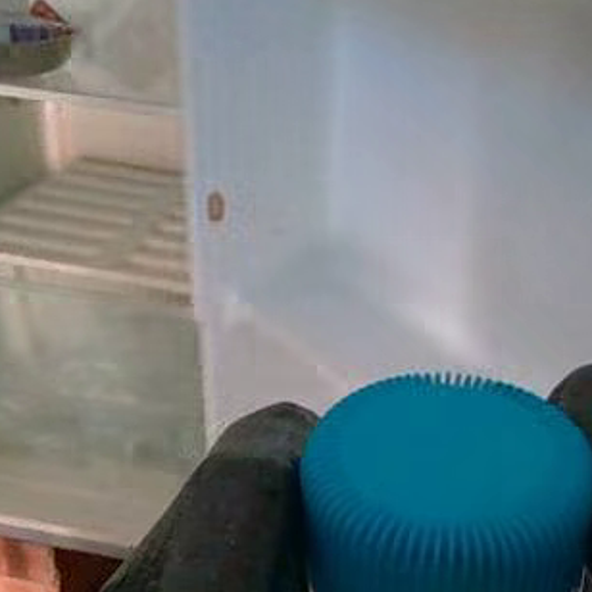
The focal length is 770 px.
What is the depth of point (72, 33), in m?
0.618
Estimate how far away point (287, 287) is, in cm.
41.4
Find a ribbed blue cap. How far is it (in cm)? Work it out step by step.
Position in the image: (448, 487)
Opposite edges: (308, 518), (589, 518)
Size in the image = 589 - 308 = 281 px
Real size ≈ 2.7 cm
Depth = focal length × real size / size in the image = 770 × 2.7 / 281 = 7.4 cm
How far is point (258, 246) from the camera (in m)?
0.399
